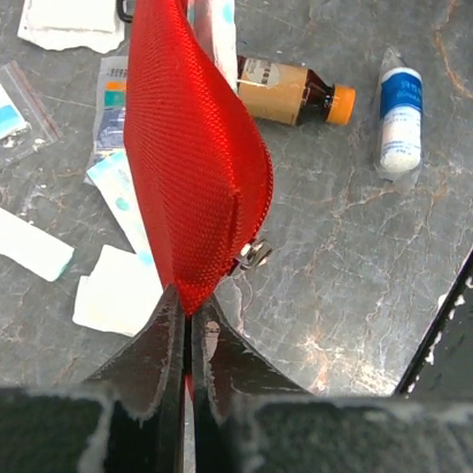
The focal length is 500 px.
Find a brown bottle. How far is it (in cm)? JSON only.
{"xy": [287, 97], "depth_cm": 37.5}
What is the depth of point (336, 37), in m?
0.443
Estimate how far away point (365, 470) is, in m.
0.030
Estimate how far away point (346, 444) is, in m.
0.031
